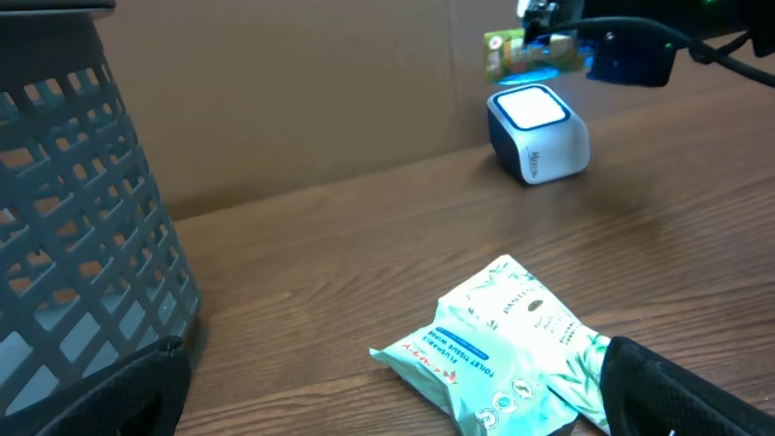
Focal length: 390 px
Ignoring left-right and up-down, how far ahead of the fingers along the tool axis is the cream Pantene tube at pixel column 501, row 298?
0.166 m
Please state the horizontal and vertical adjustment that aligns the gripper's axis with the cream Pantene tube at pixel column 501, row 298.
Right by 0.085 m; down by 0.109 m
